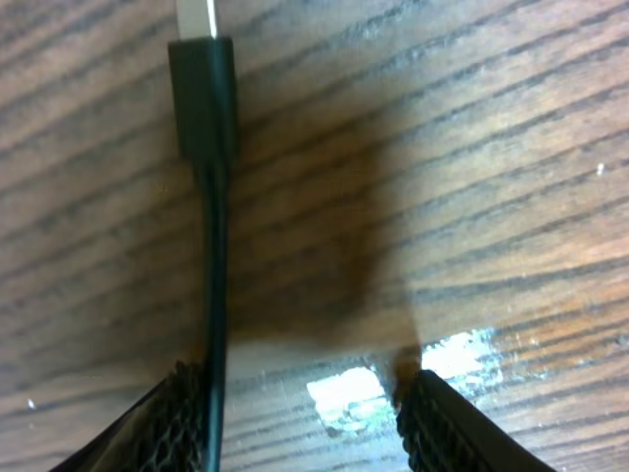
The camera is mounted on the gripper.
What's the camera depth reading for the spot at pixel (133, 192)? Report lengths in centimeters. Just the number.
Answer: 8.4
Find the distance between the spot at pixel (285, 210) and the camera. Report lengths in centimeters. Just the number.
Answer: 8.6
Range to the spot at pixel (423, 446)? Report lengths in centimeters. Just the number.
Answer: 8.6
